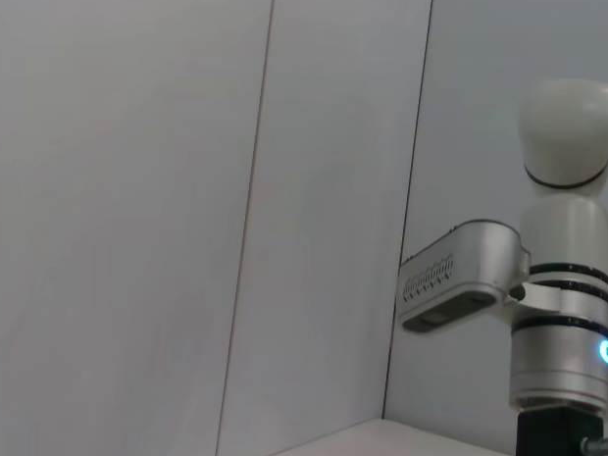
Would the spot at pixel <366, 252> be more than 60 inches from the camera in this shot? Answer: nope
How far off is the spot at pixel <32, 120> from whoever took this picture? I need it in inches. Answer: 16.7 inches
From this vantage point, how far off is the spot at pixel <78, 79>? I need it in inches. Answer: 17.8 inches
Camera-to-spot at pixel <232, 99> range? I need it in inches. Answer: 24.0 inches
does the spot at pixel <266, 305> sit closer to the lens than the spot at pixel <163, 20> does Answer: nope
